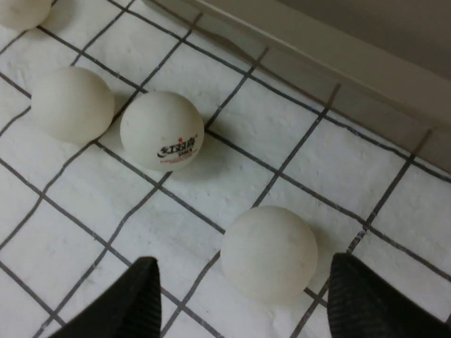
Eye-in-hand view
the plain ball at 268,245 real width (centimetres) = 4
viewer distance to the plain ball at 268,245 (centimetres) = 16
